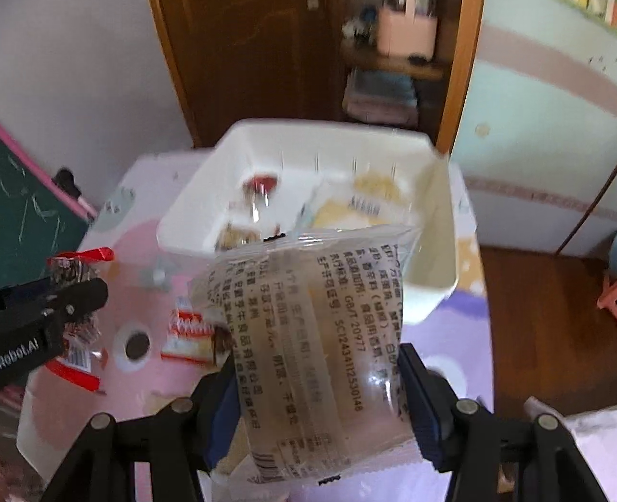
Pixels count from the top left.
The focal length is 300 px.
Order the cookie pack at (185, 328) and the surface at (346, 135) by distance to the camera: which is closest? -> It looks like the cookie pack at (185, 328) is nearer.
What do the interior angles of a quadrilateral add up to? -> The interior angles of a quadrilateral add up to 360 degrees.
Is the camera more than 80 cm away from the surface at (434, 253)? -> no
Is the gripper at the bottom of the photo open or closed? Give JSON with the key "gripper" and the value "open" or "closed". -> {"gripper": "open"}
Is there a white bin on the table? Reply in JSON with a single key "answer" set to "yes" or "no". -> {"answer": "yes"}
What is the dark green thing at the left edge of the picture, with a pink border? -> It is a dark green board with a pink frame and some light scribbles on it.
